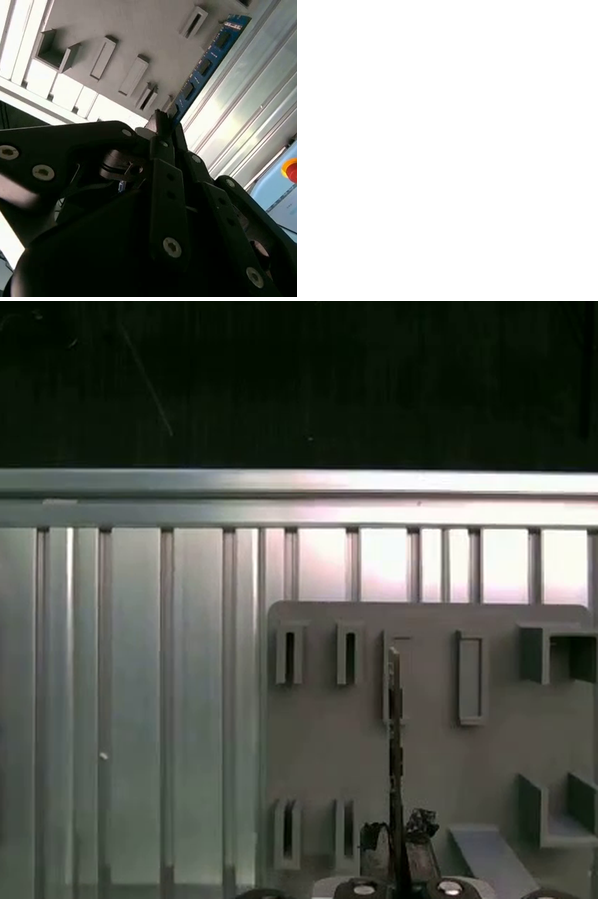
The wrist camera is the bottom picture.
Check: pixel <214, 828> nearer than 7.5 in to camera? No
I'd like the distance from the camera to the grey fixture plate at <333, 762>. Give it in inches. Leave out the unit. 13.8
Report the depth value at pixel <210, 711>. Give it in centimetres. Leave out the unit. 36.1
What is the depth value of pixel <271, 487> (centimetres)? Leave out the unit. 36.2
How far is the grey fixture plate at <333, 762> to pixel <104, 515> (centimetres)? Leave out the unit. 21.3
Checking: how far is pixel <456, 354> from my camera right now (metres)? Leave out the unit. 1.141
